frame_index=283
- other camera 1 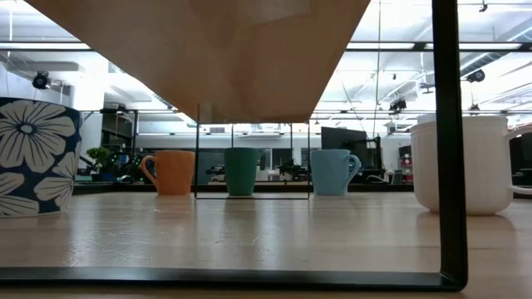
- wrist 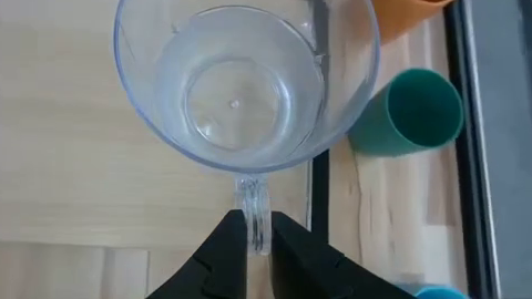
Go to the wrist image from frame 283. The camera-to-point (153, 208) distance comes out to 229 mm.
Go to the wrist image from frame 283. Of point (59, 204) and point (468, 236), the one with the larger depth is point (468, 236).
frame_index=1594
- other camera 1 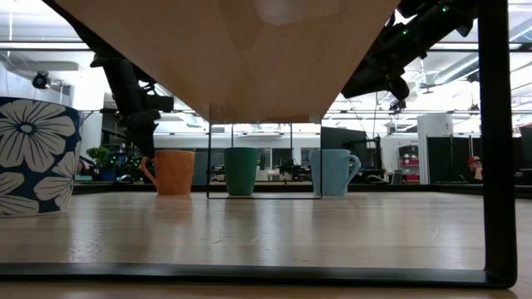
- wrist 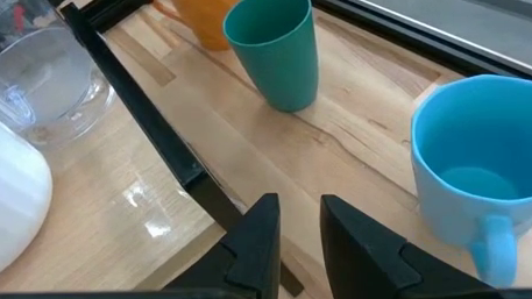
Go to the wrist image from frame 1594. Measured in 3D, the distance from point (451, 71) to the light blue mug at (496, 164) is 121 mm.
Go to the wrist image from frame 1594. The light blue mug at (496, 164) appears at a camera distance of 270 mm.
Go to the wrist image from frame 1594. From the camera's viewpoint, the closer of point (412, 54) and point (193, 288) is point (193, 288).
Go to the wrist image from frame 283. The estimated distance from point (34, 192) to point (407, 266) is 380 mm.
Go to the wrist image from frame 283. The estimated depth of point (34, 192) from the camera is 214 mm.
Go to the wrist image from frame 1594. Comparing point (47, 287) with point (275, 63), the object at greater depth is point (275, 63).
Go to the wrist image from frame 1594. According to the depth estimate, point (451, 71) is 356 mm from the camera.
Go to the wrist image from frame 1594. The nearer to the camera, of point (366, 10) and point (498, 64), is point (498, 64).
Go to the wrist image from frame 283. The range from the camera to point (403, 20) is 413 mm.
